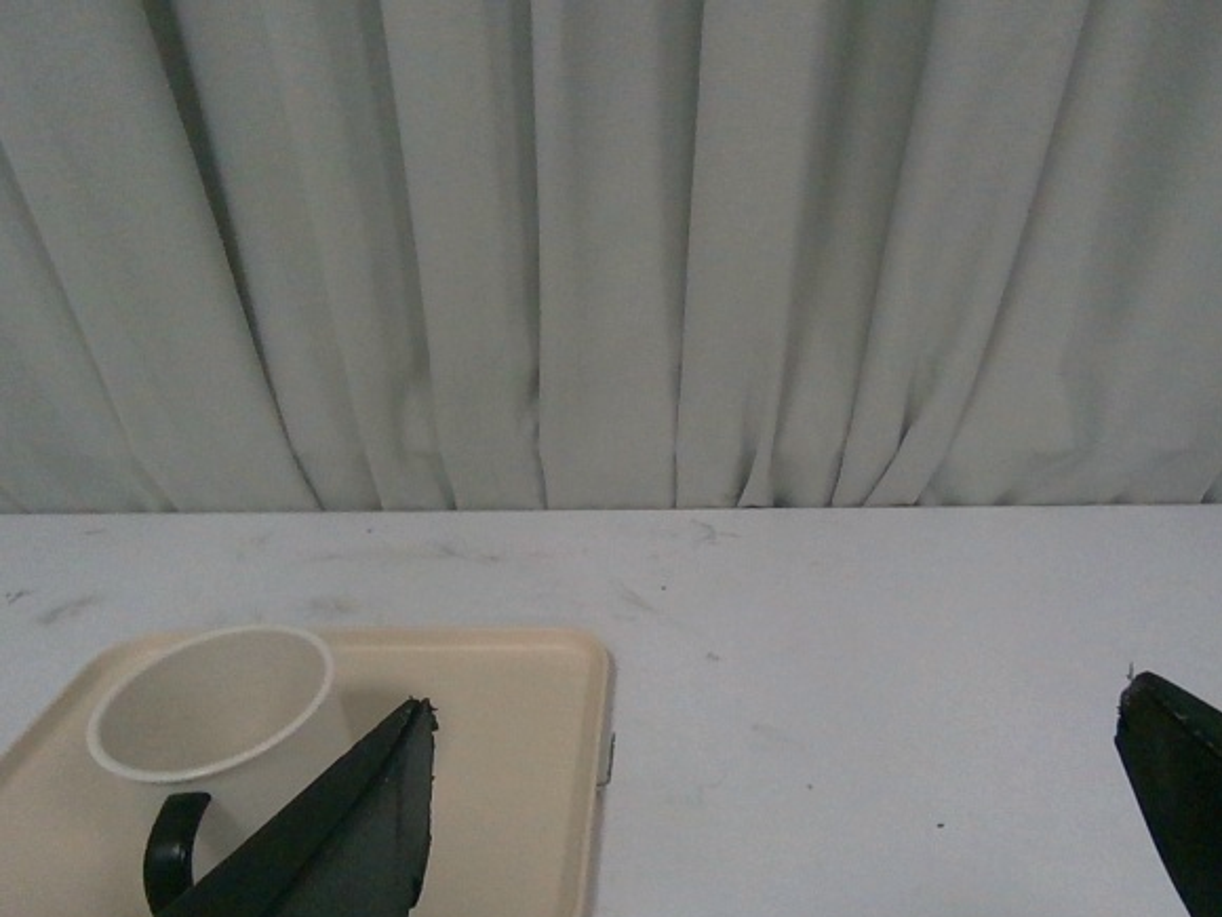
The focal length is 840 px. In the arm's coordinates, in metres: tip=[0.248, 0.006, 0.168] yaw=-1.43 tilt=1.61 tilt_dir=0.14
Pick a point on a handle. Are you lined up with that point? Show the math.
Handle: pixel (171, 842)
Where the gripper would land if lowered straight down: below the image
Offset right in the image: about -0.193 m
Offset up in the image: about 0.132 m
Image right, in the arm's axes = (cos(yaw), sin(yaw)) = (cos(-1.43), sin(-1.43)) = (0.140, -0.990)
Image up, in the arm's axes = (-sin(yaw), cos(yaw)) = (0.990, 0.140)
Move = offset right * image right + offset up * image up = -0.193 * (0.140, -0.990) + 0.132 * (0.990, 0.140) = (0.104, 0.210) m
Target = tip + move = (0.248, 0.006) + (0.104, 0.210) = (0.352, 0.216) m
Length of the move = sqrt(0.104^2 + 0.210^2) = 0.234 m
Lined up (within 0.02 m)? 0.234 >= 0.02, so no
